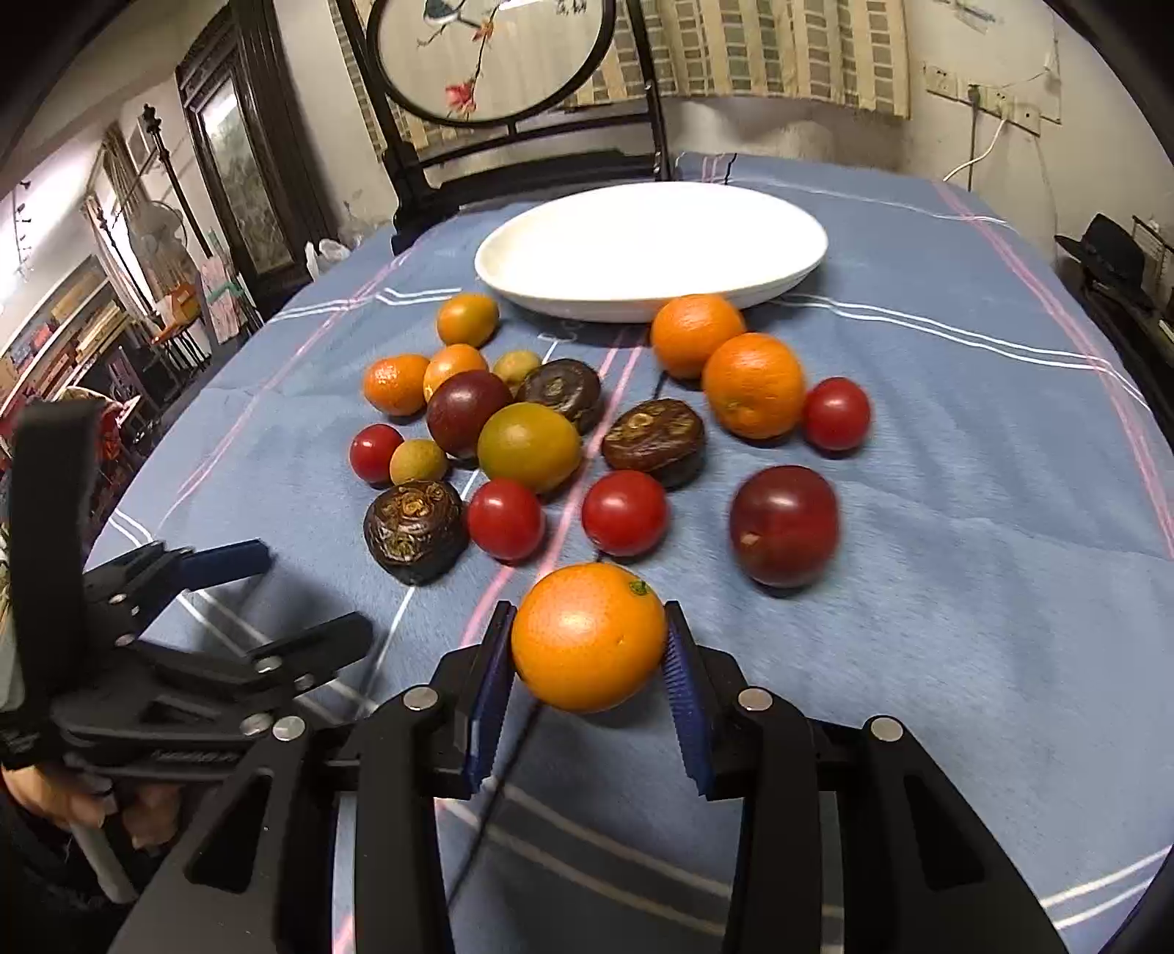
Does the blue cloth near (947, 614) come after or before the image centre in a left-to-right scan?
after
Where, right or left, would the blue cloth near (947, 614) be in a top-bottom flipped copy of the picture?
right
